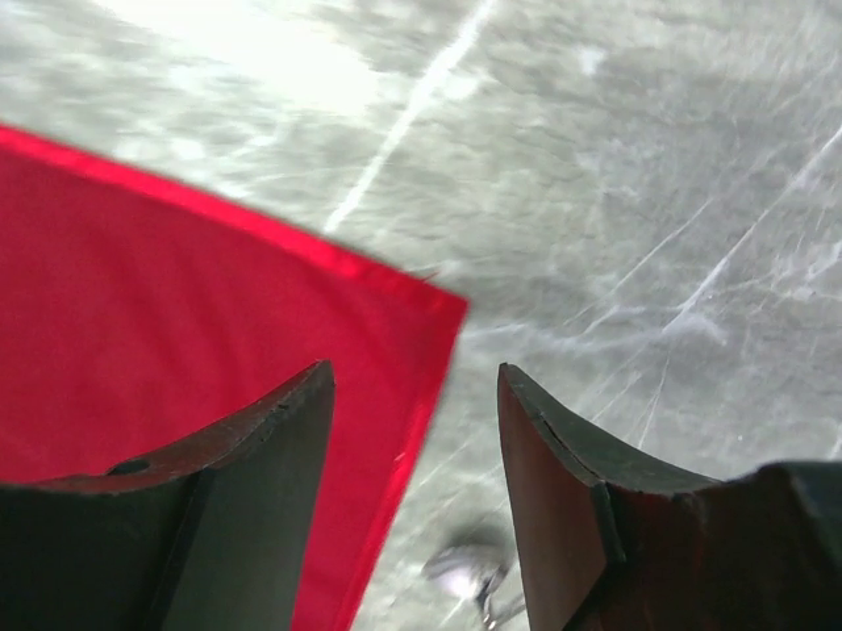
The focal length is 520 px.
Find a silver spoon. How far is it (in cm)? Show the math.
Location: (469, 572)
Opposite edges: (464, 598), (503, 553)
Apparent size = √((503 − 464)² + (598 − 553)²) = 60 px
Real size ≈ 2.5 cm
Depth = focal length × real size / apparent size = 520 × 2.5 / 60 = 21.7 cm
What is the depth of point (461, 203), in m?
0.18
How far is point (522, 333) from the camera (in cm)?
19.2
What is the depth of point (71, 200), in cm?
18.6
